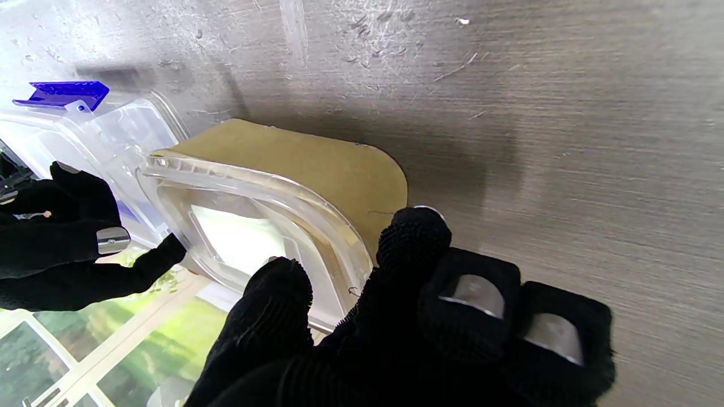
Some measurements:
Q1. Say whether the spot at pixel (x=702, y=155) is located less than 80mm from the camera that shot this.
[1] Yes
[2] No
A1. [2]

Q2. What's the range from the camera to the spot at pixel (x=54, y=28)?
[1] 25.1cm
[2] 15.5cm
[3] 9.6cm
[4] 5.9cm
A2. [1]

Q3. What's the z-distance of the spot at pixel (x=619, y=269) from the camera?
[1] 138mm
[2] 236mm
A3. [1]

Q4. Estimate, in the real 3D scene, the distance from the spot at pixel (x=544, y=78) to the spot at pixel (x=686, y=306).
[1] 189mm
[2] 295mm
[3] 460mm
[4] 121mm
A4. [4]

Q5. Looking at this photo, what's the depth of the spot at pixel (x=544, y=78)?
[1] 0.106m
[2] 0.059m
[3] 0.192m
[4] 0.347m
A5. [1]

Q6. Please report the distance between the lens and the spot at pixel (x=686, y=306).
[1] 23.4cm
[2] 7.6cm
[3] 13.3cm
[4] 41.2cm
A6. [3]

